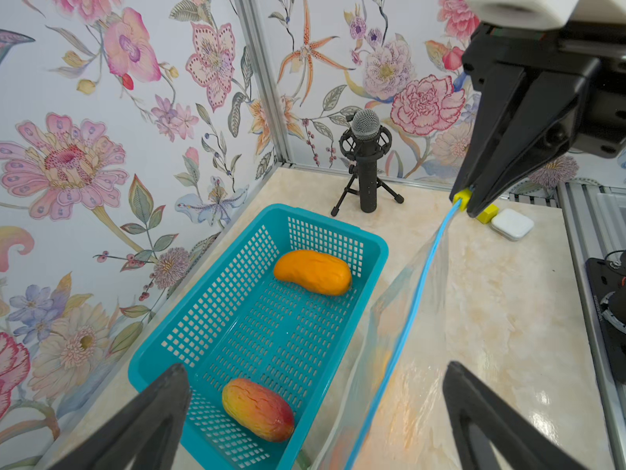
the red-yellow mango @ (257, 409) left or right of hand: left
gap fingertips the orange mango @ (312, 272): 36.8 cm
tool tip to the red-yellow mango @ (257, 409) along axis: 14.5 cm
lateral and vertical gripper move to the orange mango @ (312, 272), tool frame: 0.8 cm left, 18.5 cm down
